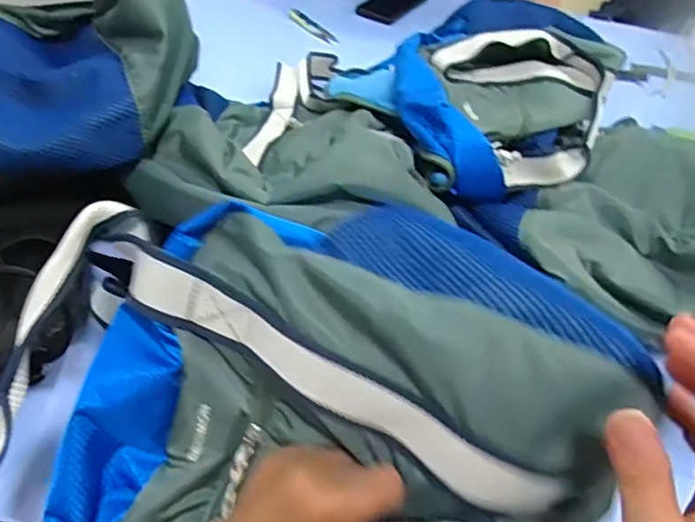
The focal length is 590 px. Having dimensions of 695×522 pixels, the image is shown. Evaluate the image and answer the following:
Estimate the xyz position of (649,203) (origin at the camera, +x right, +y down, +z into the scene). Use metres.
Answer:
(0.267, -0.050, 0.557)

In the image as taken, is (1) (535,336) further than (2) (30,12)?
No

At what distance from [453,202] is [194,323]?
0.830ft

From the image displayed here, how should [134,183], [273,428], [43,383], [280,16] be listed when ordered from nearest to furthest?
[273,428] → [43,383] → [134,183] → [280,16]

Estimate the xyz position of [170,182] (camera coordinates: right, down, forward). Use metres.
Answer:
(-0.149, -0.065, 0.486)

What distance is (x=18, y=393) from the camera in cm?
32.2

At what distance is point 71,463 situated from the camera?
33.0 cm

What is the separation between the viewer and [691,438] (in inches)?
11.40

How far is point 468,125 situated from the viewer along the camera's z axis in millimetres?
493

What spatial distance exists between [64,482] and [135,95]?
0.295 m

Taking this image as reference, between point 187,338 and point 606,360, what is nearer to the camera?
point 606,360

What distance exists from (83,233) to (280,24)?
731 millimetres

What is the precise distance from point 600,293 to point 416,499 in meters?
0.230

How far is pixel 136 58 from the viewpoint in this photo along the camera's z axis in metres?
0.474

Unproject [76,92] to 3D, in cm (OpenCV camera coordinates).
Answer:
(-21.9, -13.5, 46.5)

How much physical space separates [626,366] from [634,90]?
81.3 cm

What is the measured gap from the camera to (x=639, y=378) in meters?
0.280

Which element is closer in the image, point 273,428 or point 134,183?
point 273,428

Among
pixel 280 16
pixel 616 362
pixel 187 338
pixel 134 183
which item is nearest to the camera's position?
pixel 616 362

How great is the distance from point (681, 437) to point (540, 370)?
77 millimetres

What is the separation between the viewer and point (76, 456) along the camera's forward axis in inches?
13.05

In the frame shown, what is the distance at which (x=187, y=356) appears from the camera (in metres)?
0.329

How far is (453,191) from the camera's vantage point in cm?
48.7
